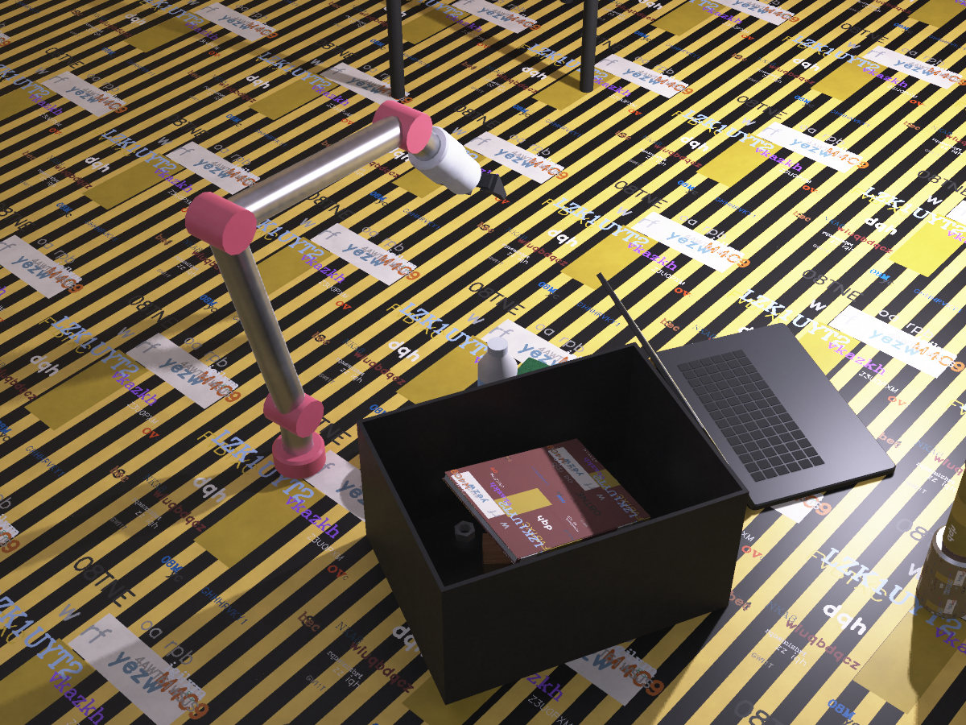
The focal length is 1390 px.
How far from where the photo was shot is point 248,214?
1647 millimetres

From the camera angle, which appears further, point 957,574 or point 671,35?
point 671,35

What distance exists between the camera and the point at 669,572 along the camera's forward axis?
5.647 feet

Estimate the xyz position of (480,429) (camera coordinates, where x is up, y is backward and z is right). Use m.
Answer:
(-0.090, -1.866, -0.004)

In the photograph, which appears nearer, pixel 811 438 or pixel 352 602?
pixel 352 602

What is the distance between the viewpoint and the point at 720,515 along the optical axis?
5.535 ft

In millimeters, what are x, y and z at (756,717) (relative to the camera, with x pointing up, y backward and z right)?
(-434, -1698, 335)

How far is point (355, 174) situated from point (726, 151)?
2.306 feet

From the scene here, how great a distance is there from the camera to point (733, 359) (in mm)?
2171

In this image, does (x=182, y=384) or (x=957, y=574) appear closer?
(x=957, y=574)

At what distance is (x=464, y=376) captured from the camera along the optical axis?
2.16 m

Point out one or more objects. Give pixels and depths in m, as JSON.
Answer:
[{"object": "book", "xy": [544, 499], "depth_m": 1.788}, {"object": "nut", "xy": [464, 528], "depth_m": 1.917}]

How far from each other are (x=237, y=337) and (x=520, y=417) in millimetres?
576

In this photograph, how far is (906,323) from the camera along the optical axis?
2254 millimetres

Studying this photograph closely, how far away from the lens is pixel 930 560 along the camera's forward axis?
5.829 feet

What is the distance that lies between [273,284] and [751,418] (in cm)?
82.6

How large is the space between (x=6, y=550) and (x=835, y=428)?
3.925 feet

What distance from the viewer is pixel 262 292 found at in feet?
5.74
